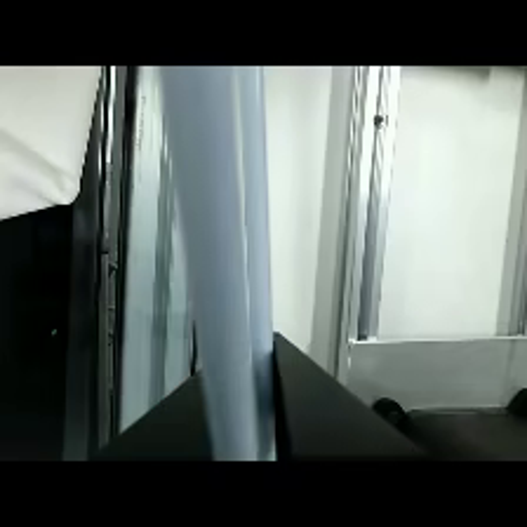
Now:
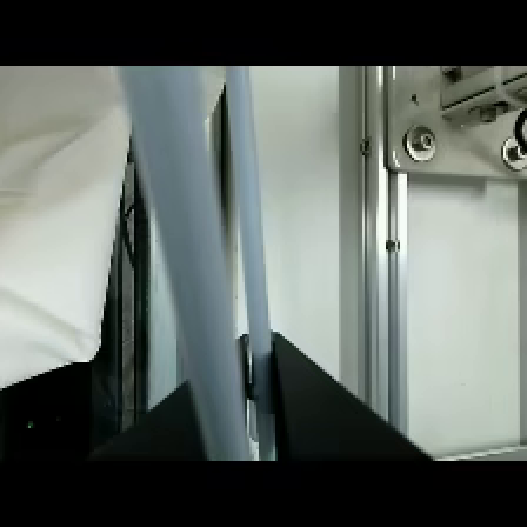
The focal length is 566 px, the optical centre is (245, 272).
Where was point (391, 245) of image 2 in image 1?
[379, 121]
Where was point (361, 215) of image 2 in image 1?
[353, 90]
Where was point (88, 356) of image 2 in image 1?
[69, 198]
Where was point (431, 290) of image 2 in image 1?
[420, 175]
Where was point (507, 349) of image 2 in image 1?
[492, 242]
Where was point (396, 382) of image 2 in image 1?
[373, 258]
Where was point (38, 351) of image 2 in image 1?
[23, 188]
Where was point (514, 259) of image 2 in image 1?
[510, 153]
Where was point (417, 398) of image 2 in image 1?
[394, 279]
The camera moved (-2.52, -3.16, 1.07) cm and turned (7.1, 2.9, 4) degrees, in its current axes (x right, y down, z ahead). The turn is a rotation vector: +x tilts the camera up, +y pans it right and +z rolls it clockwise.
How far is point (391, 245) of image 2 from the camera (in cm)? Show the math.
In image 1: (379, 121)
Lens distortion: small
Without the rotation = (379, 121) rotated by (-7.1, -2.9, -4) degrees = (338, 188)
Disparity in y = 188 - 245 = -57 px
Pixels from centre = 188 - 272 = -84 px
Depth = (focal length * move down - pixels from centre * move ahead) / disparity = (566 * (-3.16) - (-84) * 1.07) / (-57) = (-1788.56 - (-89.88)) / (-57) = -1698.68 / (-57) = 29.8 cm
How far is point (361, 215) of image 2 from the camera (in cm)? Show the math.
In image 1: (353, 90)
Lens distortion: small
Without the rotation = (353, 90) rotated by (-7.1, -2.9, -4) degrees = (311, 160)
Disparity in y = 160 - 215 = -55 px
Pixels from centre = 160 - 272 = -112 px
Depth = (focal length * move down - pixels from centre * move ahead) / disparity = (566 * (-3.16) - (-112) * 1.07) / (-55) = (-1788.56 - (-119.84)) / (-55) = -1668.72 / (-55) = 30.3 cm
